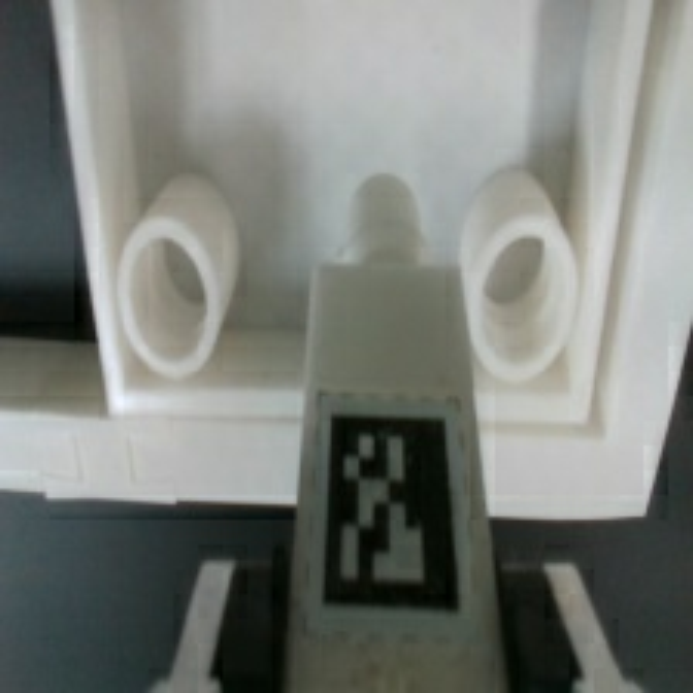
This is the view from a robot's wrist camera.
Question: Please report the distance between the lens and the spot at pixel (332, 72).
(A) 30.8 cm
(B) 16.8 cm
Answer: (B) 16.8 cm

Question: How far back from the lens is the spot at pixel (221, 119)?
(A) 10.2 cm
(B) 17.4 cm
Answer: (B) 17.4 cm

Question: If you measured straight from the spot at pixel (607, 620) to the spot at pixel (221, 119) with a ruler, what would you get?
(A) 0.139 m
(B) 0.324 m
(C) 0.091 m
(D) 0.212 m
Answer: (D) 0.212 m

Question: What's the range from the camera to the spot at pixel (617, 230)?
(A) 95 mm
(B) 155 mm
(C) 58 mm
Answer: (B) 155 mm

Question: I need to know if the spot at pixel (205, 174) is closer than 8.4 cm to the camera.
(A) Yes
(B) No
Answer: (B) No

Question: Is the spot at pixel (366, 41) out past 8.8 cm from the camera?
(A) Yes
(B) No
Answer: (A) Yes

